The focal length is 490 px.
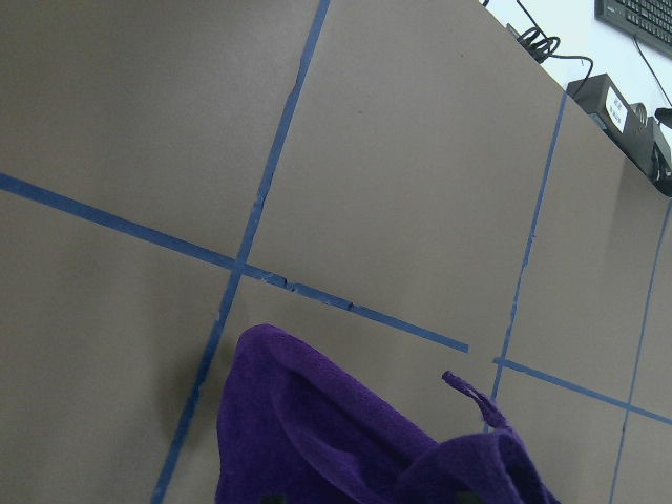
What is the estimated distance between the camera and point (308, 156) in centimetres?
45.2

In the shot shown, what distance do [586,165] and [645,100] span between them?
0.502 metres

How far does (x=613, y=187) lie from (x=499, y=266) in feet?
1.094

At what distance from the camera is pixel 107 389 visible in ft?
1.165

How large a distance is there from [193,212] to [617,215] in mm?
729

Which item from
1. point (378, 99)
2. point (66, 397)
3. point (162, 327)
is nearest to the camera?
point (66, 397)

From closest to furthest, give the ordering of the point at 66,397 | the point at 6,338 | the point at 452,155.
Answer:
the point at 6,338 → the point at 66,397 → the point at 452,155

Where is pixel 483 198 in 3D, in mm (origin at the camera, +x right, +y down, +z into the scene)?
(182, -69, 606)

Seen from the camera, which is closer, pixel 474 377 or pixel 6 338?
pixel 6 338

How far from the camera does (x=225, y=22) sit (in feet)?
1.314

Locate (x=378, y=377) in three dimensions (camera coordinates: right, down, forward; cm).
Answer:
(4.4, 12.8, 51.2)

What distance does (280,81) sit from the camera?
1.419 ft

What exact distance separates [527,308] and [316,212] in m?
0.369

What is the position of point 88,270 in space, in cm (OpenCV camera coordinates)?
(-17.5, 1.1, 34.6)

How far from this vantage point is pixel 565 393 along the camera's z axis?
0.737 m

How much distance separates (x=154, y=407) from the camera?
376mm

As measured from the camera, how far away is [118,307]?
0.358 meters

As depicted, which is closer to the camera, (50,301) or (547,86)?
(50,301)

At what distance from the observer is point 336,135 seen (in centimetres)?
47.0

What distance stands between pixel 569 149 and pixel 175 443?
0.656 metres

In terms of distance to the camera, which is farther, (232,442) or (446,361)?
(446,361)

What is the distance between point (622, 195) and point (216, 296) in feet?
2.414

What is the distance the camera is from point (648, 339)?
909 mm
